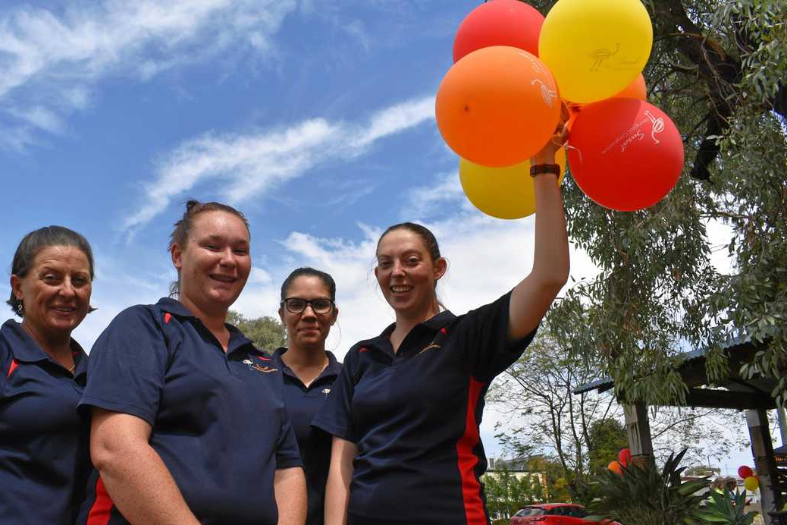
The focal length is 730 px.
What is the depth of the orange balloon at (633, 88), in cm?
273.0
